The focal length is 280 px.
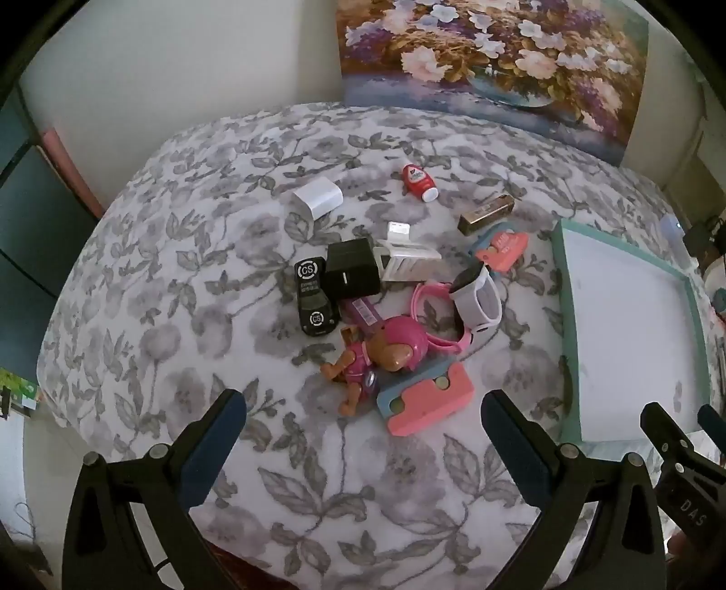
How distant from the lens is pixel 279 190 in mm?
329

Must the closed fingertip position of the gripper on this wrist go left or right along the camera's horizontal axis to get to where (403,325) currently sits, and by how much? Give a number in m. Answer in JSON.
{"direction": "right", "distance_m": 0.028}

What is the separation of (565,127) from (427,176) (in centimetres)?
37.1

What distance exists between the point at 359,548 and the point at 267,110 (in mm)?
731

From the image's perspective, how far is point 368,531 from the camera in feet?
0.537

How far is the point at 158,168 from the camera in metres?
0.434

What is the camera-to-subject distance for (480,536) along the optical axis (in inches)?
5.96

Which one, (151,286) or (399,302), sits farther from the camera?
(151,286)

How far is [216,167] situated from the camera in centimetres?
38.3

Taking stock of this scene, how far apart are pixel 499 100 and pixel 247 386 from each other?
0.580 metres

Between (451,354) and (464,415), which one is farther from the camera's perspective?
(451,354)

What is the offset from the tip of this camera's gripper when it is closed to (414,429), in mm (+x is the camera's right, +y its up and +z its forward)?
(38, -50, 56)

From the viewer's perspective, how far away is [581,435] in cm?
14.9

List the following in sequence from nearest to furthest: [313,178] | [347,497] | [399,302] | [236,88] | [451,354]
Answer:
1. [347,497]
2. [451,354]
3. [399,302]
4. [313,178]
5. [236,88]

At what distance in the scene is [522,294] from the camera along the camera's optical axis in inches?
9.42

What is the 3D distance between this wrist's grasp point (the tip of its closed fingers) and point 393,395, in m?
0.072

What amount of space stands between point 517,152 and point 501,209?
186 millimetres

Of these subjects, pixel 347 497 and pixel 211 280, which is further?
pixel 211 280

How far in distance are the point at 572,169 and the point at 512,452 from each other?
0.485 metres

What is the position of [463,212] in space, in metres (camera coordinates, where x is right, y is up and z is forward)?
(0.116, 0.113, 0.288)

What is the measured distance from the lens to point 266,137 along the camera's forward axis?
40.6 cm

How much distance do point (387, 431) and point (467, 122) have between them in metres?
0.493

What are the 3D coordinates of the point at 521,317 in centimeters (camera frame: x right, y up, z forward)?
(14.8, -0.5, 23.0)

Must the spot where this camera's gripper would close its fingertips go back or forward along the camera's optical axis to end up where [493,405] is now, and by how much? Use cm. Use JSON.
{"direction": "back", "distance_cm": 3.2}

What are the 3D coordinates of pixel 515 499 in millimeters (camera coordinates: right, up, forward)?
(124, -151, 161)

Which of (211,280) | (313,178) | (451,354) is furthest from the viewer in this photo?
(313,178)

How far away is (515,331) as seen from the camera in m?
0.225
